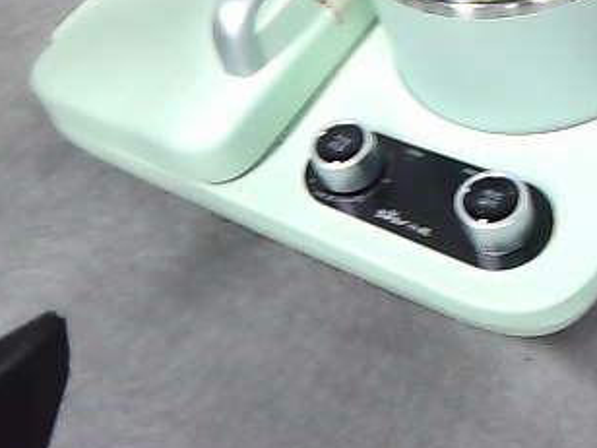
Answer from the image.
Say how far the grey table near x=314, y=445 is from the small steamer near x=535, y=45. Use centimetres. Just about 21.4 centimetres.
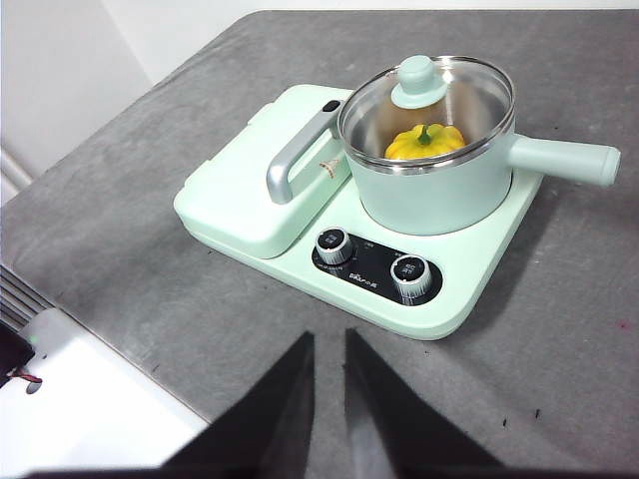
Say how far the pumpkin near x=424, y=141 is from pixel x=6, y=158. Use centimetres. Just about 135.6 centimetres.
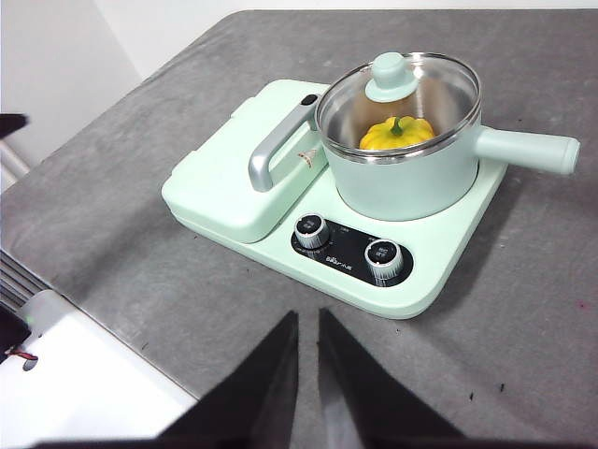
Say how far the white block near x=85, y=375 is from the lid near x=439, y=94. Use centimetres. Just about 49.2 centimetres.
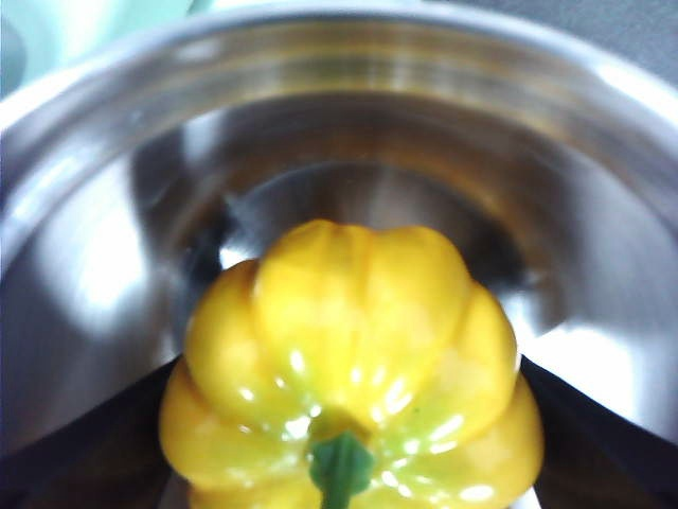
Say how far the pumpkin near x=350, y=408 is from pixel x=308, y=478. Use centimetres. Just about 1.6 centimetres.
